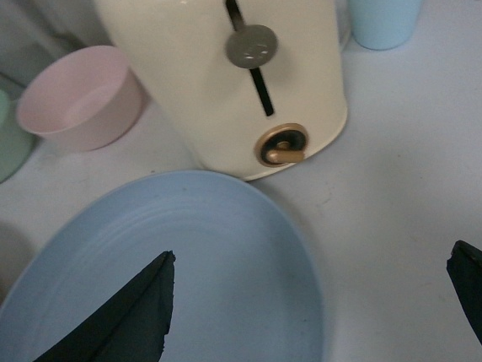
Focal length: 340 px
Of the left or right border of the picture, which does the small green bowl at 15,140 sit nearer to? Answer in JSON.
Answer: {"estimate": "left"}
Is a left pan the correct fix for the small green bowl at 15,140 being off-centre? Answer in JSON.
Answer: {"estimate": "yes"}
